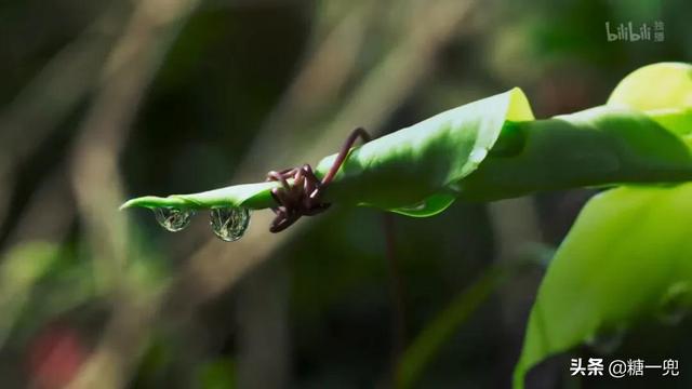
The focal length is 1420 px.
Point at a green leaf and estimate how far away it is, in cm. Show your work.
Pixel: (391, 163)
Edge pixels: (122, 205), (531, 118)
Apparent size = √((531 - 122)² + (205 - 118)²) = 418 px
True size ≈ 4.3 cm
Depth = focal length · true size / apparent size = 1420 · 4.3 / 418 = 14.6 cm
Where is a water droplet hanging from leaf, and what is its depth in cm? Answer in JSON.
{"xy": [173, 217], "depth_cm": 15.6}
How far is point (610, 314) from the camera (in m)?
0.194
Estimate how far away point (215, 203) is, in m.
0.143
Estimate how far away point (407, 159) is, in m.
0.145
